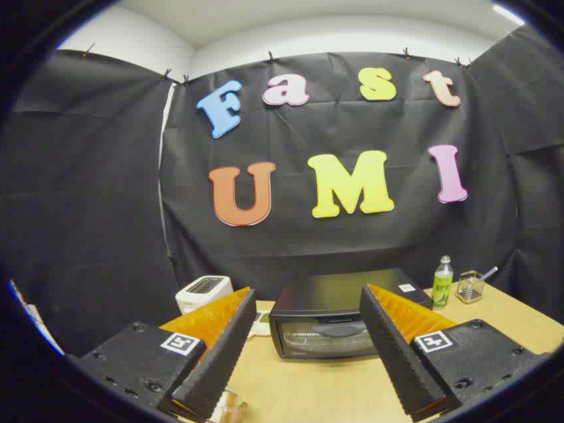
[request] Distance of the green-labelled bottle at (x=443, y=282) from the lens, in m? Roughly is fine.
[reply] 0.45 m
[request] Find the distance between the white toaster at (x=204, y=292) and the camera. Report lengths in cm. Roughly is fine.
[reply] 57 cm
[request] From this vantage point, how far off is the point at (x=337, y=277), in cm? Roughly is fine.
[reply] 56 cm
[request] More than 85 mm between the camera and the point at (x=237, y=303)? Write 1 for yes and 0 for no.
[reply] 1
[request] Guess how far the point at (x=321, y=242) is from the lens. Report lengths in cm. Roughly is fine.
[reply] 85 cm
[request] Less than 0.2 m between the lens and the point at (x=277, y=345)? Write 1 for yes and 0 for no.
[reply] 0
